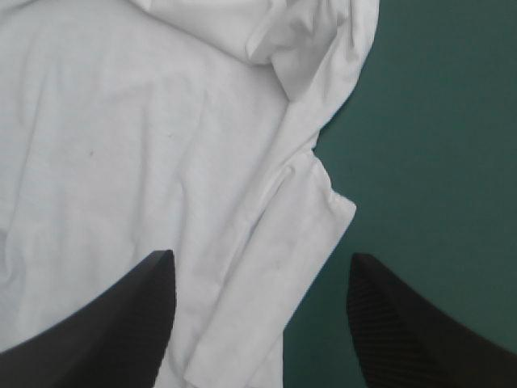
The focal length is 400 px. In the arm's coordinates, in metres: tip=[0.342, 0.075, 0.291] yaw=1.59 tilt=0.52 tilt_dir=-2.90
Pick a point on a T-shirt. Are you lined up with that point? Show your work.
T-shirt: pixel (122, 121)
Going straight down, the gripper lands at: (290, 252)
Offset right in the picture ≈ -0.154 m
Offset up in the picture ≈ 0.114 m
Picture right, in the arm's axes = (cos(yaw), sin(yaw)) = (cos(1.59), sin(1.59)) = (-0.019, 1.000)
Picture up, in the arm's axes = (-sin(yaw), cos(yaw)) = (-1.000, -0.019)
Move = offset right × picture right + offset up × picture up = -0.154 × (-0.019, 1.000) + 0.114 × (-1.000, -0.019) = (-0.111, -0.156) m
New position = tip + move = (0.342, 0.075) + (-0.111, -0.156) = (0.231, -0.081) m
Length of the move = √((-0.111)² + (-0.156)²) = 0.191 m
Lined up (within 0.02 m)? 0.191 ≥ 0.02, so no
